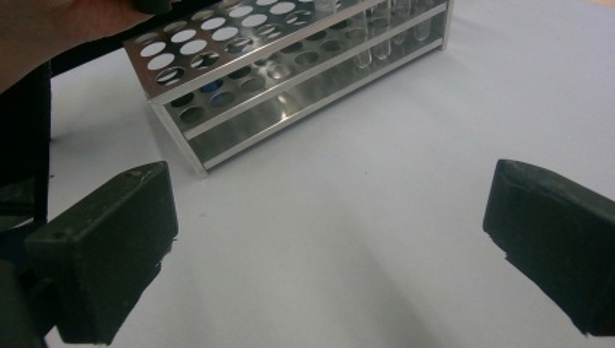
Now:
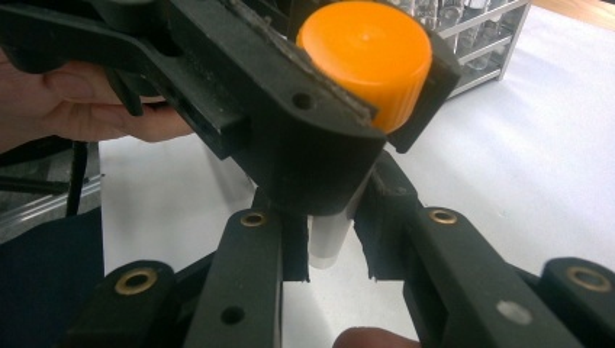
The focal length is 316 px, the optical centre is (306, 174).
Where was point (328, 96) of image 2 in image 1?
moved
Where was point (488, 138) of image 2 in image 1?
[430, 104]
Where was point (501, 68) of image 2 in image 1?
[442, 37]
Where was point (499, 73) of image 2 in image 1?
[441, 42]
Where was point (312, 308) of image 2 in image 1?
[250, 281]
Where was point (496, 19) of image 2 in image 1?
out of view
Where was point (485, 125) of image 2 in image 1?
[428, 92]
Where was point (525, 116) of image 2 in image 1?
[467, 80]
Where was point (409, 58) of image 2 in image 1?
moved
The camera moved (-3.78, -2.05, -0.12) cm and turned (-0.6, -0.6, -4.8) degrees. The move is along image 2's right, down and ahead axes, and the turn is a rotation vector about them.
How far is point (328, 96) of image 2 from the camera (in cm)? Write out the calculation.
Match in image 1: it moved, so can't triangulate
Estimated depth ≈ 6.4 cm
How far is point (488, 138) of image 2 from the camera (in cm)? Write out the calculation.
Match in image 1: (430, 104)
Lens distortion: small
Corrected for the turn = (430, 104) rotated by (0.6, 0.6, 4.8) degrees = (440, 111)
Disparity in x = 440 - 488 = -48 px
Pixels from centre = 440 - 306 = 134 px
Depth = (focal length · move right - pixels from centre · move ahead) / disparity = (316 · (-3.78) - 134 · (-0.12)) / (-48) = (-1194.48 - (-16.08)) / (-48) = -1178.4 / (-48) = 24.6 cm
